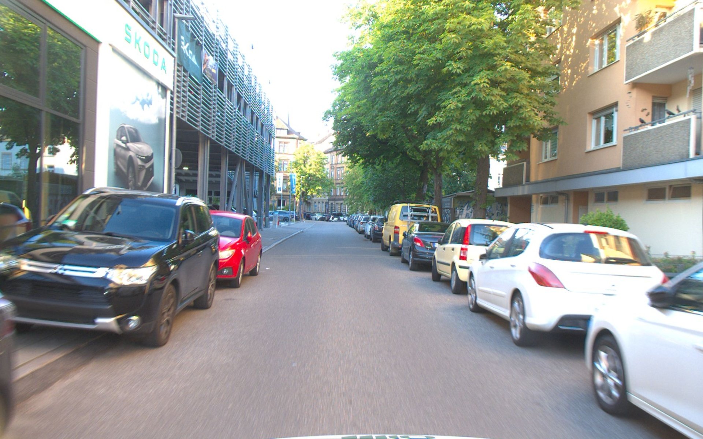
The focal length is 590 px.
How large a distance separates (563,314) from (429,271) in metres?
9.94

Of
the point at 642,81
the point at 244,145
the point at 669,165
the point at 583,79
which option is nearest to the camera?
the point at 669,165

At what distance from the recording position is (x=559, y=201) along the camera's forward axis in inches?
1002

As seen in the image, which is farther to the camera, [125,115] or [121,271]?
[125,115]

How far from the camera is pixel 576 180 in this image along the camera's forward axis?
72.2 ft

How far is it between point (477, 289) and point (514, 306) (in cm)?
206

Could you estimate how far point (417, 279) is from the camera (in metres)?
14.5

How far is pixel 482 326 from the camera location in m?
8.34

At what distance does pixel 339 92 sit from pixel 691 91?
22.7 meters

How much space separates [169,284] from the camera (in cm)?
632

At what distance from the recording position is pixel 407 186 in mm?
50628

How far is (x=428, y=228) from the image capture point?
57.9ft

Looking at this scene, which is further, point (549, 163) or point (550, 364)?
point (549, 163)

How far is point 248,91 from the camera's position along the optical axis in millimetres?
35943

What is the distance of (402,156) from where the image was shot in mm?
39583

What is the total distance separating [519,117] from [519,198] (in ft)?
52.3

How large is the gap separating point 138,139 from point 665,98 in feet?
53.5

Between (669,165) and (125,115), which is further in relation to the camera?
(669,165)

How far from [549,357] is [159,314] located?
170 inches

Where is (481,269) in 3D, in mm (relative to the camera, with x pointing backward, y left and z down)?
(-9465, -1990, 824)

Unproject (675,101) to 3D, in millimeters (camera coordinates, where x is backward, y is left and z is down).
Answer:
(-18878, -10174, -3474)

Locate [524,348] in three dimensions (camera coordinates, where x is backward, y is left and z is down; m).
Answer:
(-7.05, -1.99, 1.51)

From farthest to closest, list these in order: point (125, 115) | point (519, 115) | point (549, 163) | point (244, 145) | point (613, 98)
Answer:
point (244, 145) > point (549, 163) > point (613, 98) > point (519, 115) > point (125, 115)
